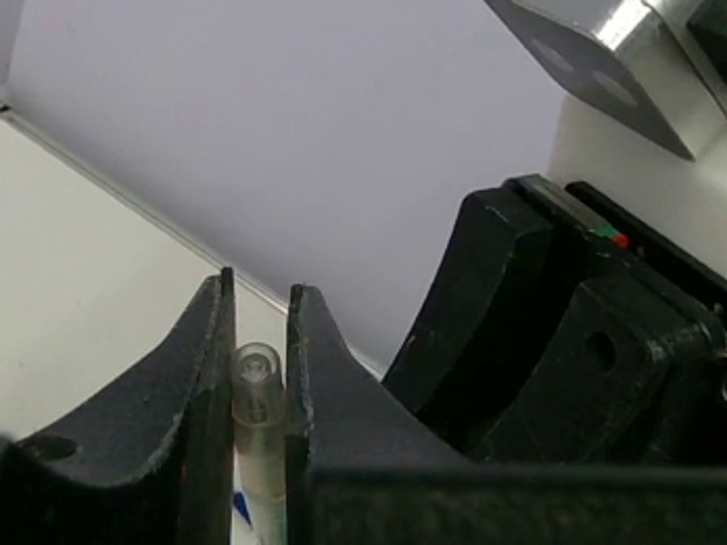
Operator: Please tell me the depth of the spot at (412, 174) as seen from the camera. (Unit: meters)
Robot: 0.758 m
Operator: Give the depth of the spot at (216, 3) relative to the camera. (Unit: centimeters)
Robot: 74.8 cm
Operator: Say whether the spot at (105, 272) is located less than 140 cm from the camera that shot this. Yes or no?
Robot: yes
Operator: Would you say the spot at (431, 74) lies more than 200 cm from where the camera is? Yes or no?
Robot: no
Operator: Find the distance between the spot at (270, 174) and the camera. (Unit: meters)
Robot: 0.808 m
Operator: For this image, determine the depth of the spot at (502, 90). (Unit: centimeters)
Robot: 69.6 cm
